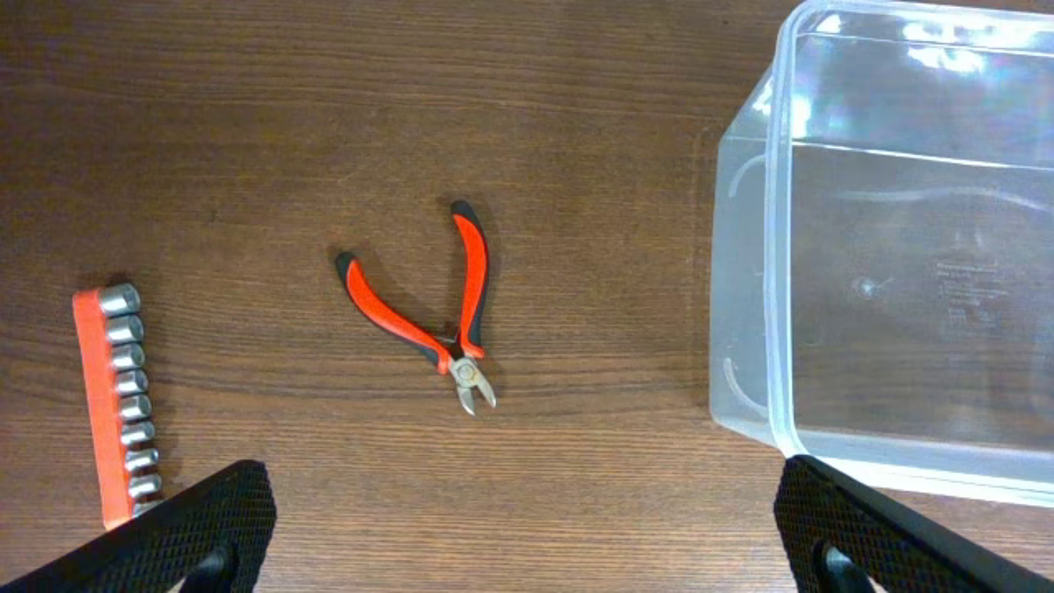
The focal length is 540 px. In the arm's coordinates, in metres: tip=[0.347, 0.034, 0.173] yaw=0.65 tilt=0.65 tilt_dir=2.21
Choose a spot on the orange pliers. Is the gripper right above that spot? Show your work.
Orange pliers: at (452, 359)
Going straight down, the gripper lands at: (522, 432)
Gap right in the image ≈ -0.036 m
Gap up in the image ≈ 0.036 m
Image right, in the arm's axes = (cos(yaw), sin(yaw)) = (cos(0.65), sin(0.65)) = (0.796, 0.605)
Image up, in the arm's axes = (-sin(yaw), cos(yaw)) = (-0.605, 0.796)
Move = gap right * image right + gap up * image up = -0.036 * (0.796, 0.605) + 0.036 * (-0.605, 0.796) = (-0.050, 0.007) m
Goal = tip + move = (0.347, 0.034) + (-0.050, 0.007) = (0.297, 0.041) m
Length of the move = sqrt((-0.050)^2 + 0.007^2) = 0.050 m
Lined up (within 0.02 m)? 0.050 >= 0.02, so no
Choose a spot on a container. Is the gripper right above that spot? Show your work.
Container: at (883, 277)
Going straight down, the gripper lands at: (522, 432)
Gap right in the image ≈ 0.199 m
Gap up in the image ≈ 0.085 m
Image right, in the arm's axes = (cos(yaw), sin(yaw)) = (cos(0.65), sin(0.65)) = (0.796, 0.605)
Image up, in the arm's axes = (-sin(yaw), cos(yaw)) = (-0.605, 0.796)
Move = gap right * image right + gap up * image up = 0.199 * (0.796, 0.605) + 0.085 * (-0.605, 0.796) = (0.107, 0.188) m
Goal = tip + move = (0.347, 0.034) + (0.107, 0.188) = (0.454, 0.222) m
Length of the move = sqrt(0.107^2 + 0.188^2) = 0.216 m
Lined up (within 0.02 m)? 0.216 >= 0.02, so no
